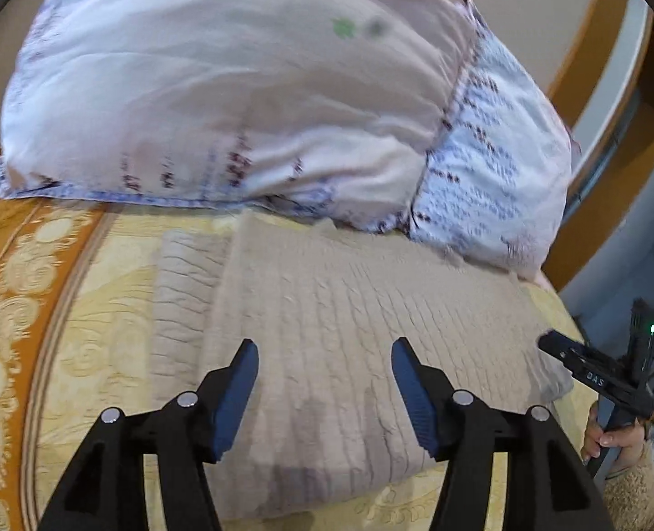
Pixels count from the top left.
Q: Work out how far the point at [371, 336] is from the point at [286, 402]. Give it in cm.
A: 9.4
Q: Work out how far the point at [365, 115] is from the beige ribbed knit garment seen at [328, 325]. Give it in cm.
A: 20.7
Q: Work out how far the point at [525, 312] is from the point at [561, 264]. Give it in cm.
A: 150.8
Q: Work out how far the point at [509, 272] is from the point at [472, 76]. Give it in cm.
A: 35.7
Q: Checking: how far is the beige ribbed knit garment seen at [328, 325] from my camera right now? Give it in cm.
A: 21.0
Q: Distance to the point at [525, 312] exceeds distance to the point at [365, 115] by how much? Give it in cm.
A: 11.0
